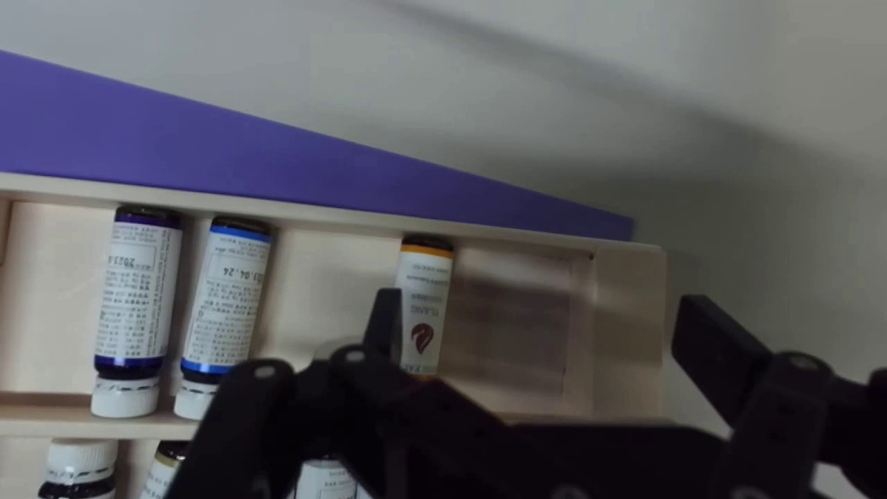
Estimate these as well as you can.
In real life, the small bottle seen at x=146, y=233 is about 80 millimeters long.
